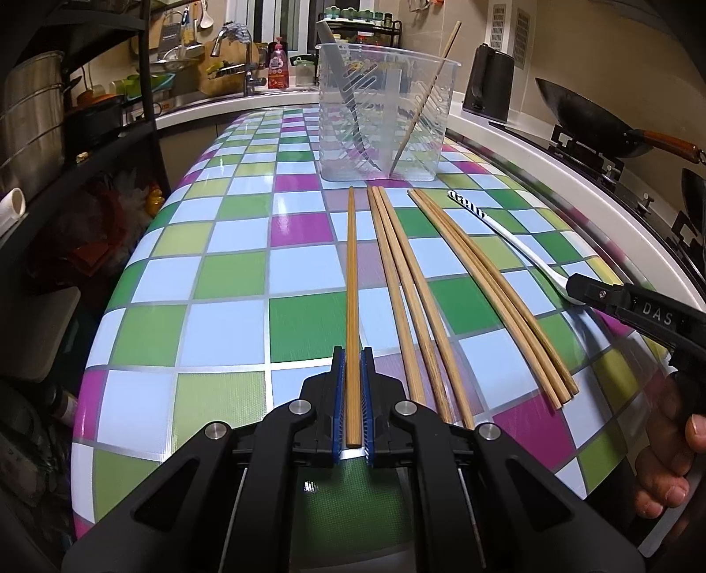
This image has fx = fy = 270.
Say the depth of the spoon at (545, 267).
That's 19 centimetres.
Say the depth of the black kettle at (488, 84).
That's 56 centimetres.
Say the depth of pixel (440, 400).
That's 11 centimetres.
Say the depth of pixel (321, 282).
That's 17 centimetres.
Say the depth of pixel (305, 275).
That's 17 centimetres.
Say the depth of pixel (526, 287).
That's 18 centimetres.
